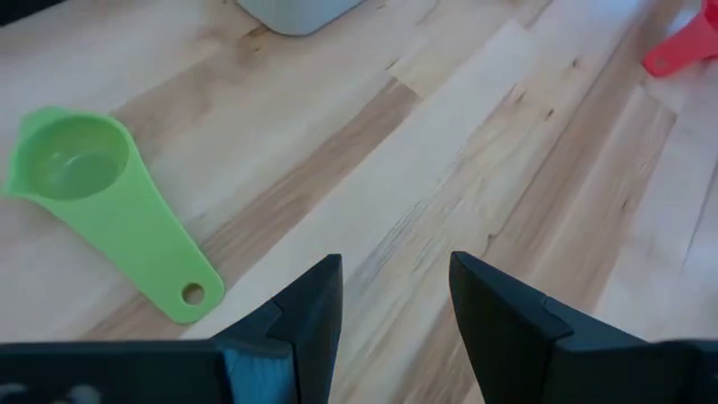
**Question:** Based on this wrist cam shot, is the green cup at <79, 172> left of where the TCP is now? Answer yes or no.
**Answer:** yes

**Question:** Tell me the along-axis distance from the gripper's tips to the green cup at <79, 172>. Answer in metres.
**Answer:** 0.105 metres

